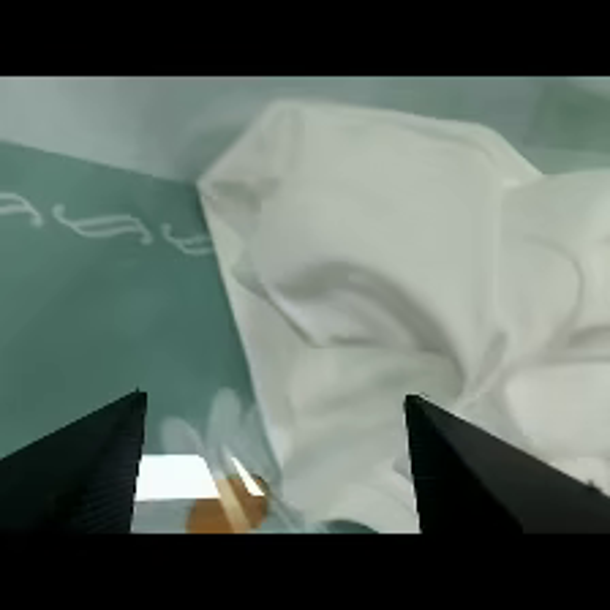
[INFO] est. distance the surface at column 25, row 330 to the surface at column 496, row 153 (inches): 7.8
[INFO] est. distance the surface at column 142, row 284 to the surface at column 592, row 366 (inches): 10.4
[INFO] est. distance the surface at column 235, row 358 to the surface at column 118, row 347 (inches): 1.8
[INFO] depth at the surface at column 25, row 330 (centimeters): 20.4
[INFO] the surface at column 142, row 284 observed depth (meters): 0.217
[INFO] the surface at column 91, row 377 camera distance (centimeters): 22.0
